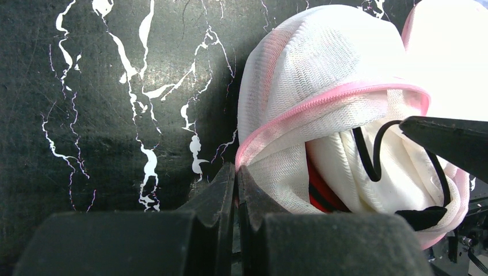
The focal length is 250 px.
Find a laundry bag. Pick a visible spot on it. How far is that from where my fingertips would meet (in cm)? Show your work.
Where the fingertips would meet: pixel (235, 170), depth: about 14.9 cm
Laundry bag: pixel (329, 86), depth: about 11.3 cm
Ahead = object depth - fingertip depth = 11.3 - 14.9 = -3.6 cm
Right of the fingertips: about 4.3 cm
Down from the fingertips: about -4.2 cm
Straight-line distance = sqrt(ahead^2 + right^2 + down^2) = sqrt((-3.6)^2 + 4.3^2 + (-4.2)^2) = 7.0 cm
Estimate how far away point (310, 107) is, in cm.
11.1
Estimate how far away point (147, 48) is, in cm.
16.8
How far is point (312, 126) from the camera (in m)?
0.116
